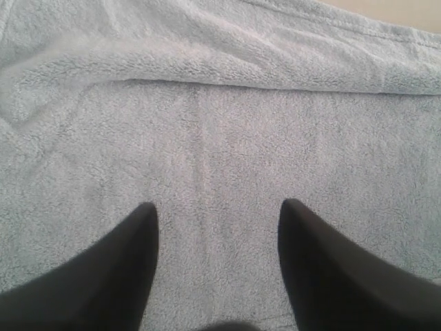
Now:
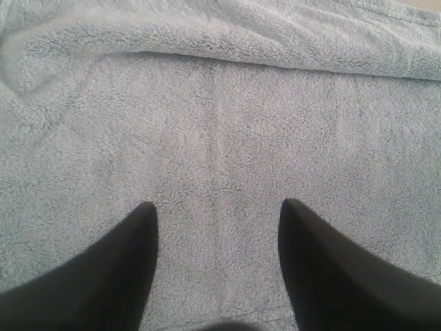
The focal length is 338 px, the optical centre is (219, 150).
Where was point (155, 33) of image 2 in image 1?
[139, 62]
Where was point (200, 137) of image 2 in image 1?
[187, 159]
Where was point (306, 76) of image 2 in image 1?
[285, 95]
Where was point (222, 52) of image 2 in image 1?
[204, 77]
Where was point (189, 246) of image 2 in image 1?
[178, 264]
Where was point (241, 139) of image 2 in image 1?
[225, 159]
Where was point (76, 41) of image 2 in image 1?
[65, 72]
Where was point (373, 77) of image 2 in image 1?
[349, 94]
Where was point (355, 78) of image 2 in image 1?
[332, 95]
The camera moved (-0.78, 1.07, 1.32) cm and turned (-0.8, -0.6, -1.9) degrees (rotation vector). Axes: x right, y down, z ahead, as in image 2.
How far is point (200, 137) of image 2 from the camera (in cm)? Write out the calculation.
Same point in image 1: (187, 159)
Lens distortion: small
With the camera's turn undone = (187, 159) rotated by (0.8, 0.6, 1.9) degrees = (190, 153)
Disparity in y = 153 − 137 = 16 px
Pixels from centre = 153 − 150 = 3 px
Depth = (focal length × move down − pixels from centre × move ahead) / disparity = (338 × 1.07 − 3 × 1.32) / 16 = (361.66 − 3.96) / 16 = 357.7 / 16 = 22.4 cm
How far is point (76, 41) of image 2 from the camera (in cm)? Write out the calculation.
Same point in image 1: (65, 72)
Lens distortion: small
With the camera's turn undone = (65, 72) rotated by (0.8, 0.6, 1.9) degrees = (71, 62)
Disparity in y = 62 − 41 = 21 px
Pixels from centre = 62 − 150 = -88 px
Depth = (focal length × move down − pixels from centre × move ahead) / disparity = (338 × 1.07 − (-88) × 1.32) / 21 = (361.66 − (-116.16)) / 21 = 477.82 / 21 = 22.8 cm
